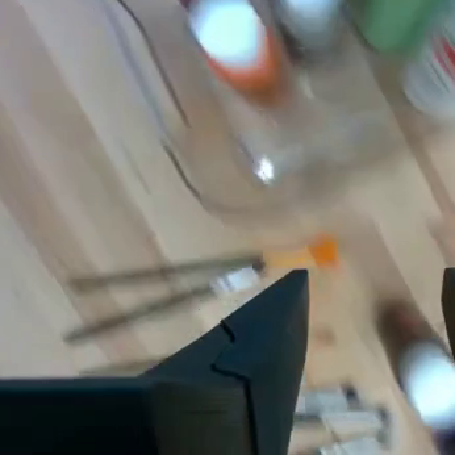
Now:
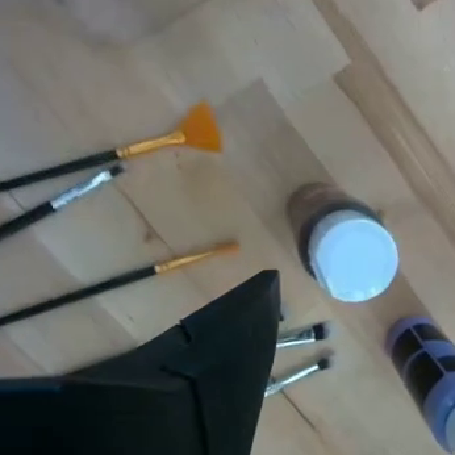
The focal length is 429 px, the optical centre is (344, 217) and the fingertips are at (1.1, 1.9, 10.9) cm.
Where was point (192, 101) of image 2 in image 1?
[321, 229]
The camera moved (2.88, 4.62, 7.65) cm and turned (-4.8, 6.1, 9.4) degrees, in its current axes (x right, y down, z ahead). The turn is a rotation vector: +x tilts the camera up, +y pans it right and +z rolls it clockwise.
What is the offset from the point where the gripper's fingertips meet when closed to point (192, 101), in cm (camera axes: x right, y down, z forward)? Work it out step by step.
In image 1: (321, 229)
Lens distortion: small
With the camera's turn undone = (321, 229) rotated by (4.8, -6.1, -9.4) degrees = (274, 201)
Shift in y = 201 − 101 = 100 px
Pixels from centre = 201 − 217 = -16 px
Depth = (focal length × move down − pixels from centre × move ahead) / shift = (429 × 4.62 − (-16) × 7.65) / 100 = (1981.98 − (-122.4)) / 100 = 2104.38 / 100 = 21.0 cm
Right of the camera = (x − centre x) × depth / focal length = (192 − 344) × 21.0 / 429 = -7.4 cm
Down from the camera = (y − centre y) × depth / focal length = (101 − 217) × 21.0 / 429 = -5.7 cm
Offset = (right, down, depth) − fingertips = (-7.4, -5.7, 21.0) − (1.1, 1.9, 10.9) = (-8.5, -7.6, 10.1) cm
Between the fingers? no
